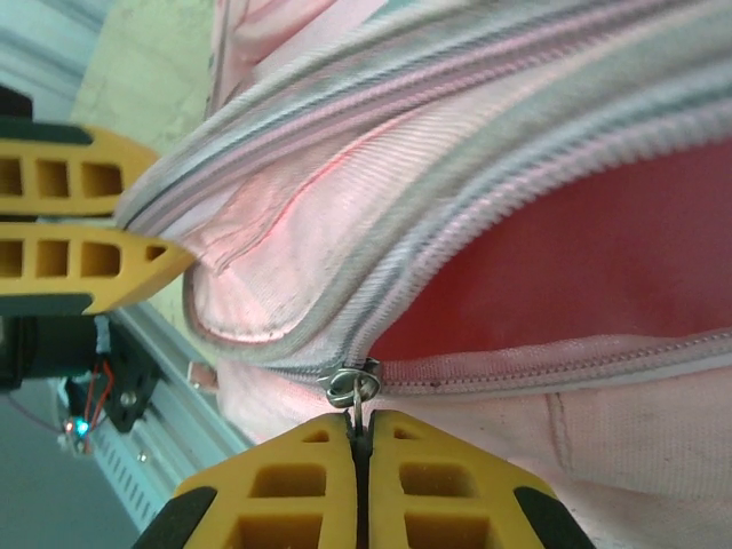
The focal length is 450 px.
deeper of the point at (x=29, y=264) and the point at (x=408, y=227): the point at (x=29, y=264)
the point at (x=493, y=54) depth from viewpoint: 0.07 m
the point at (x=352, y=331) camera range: 0.09 m
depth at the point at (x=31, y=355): 0.37 m
